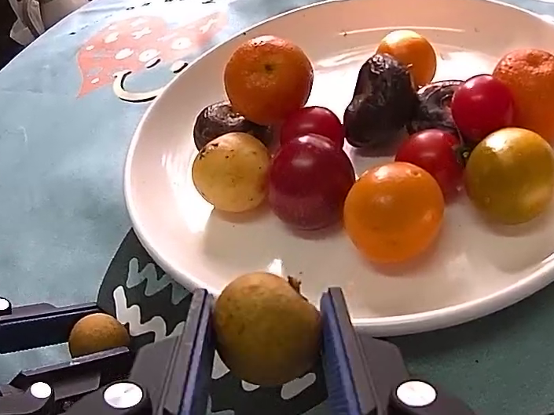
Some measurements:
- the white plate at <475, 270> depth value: 17 centimeters
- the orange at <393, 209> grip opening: 4 centimeters
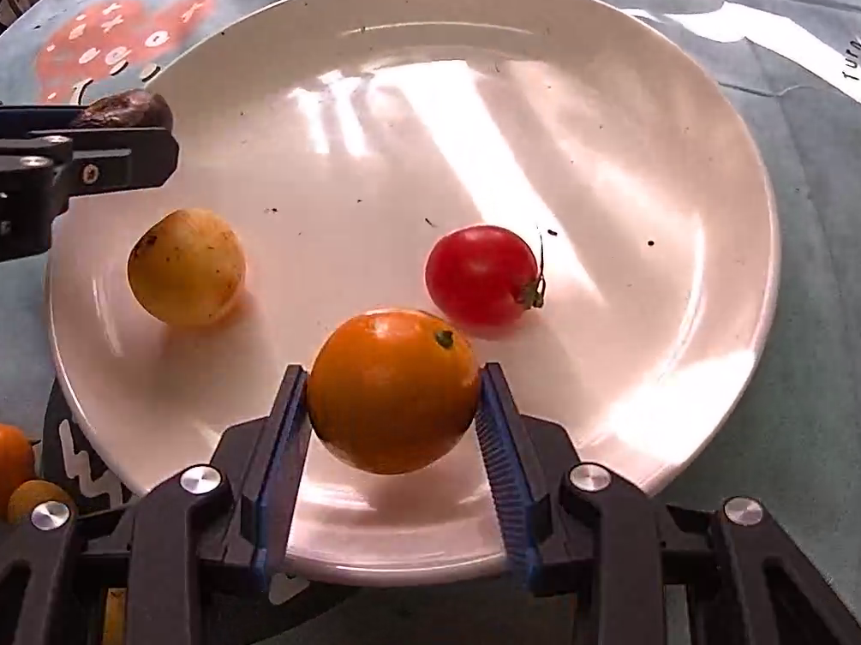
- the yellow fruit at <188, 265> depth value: 15 centimeters
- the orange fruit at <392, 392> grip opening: 4 centimeters
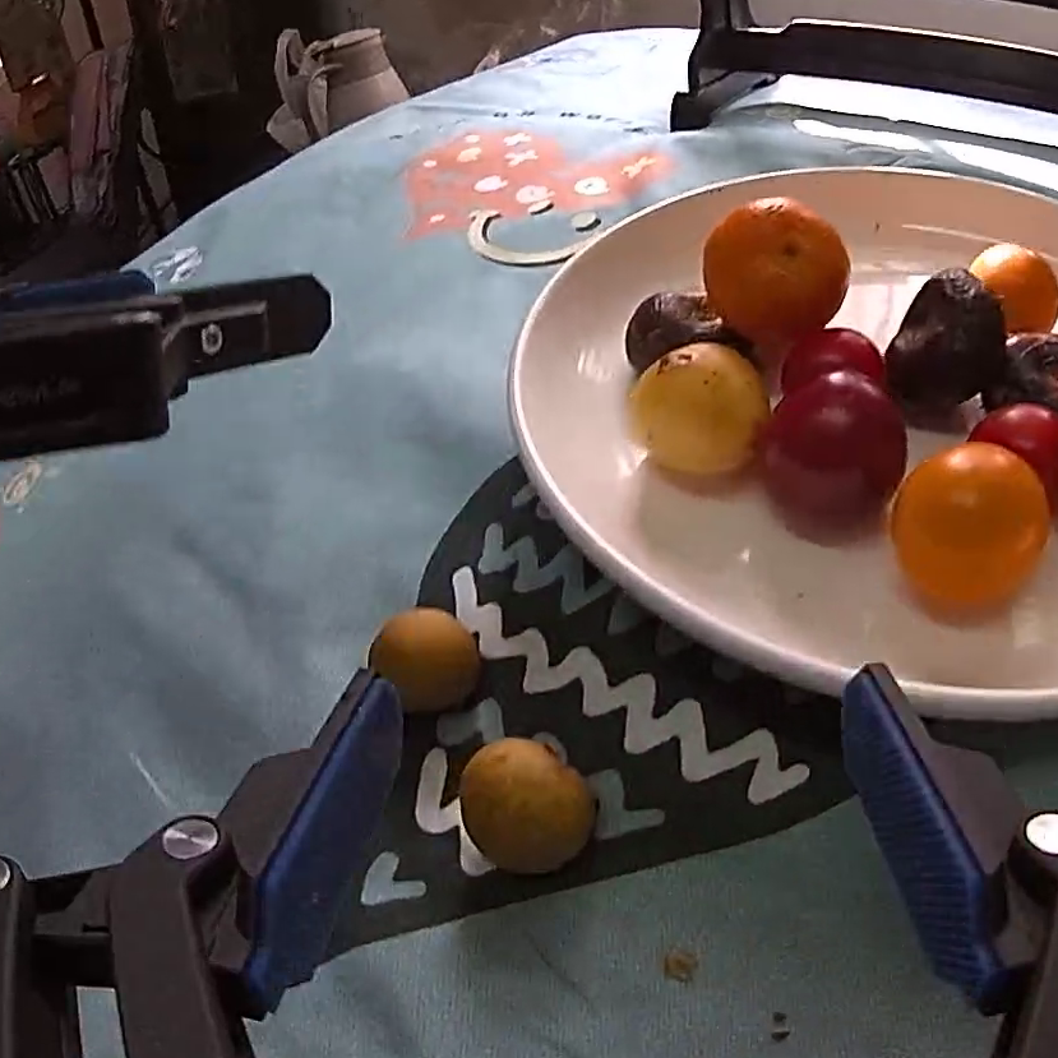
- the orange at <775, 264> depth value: 22 centimeters
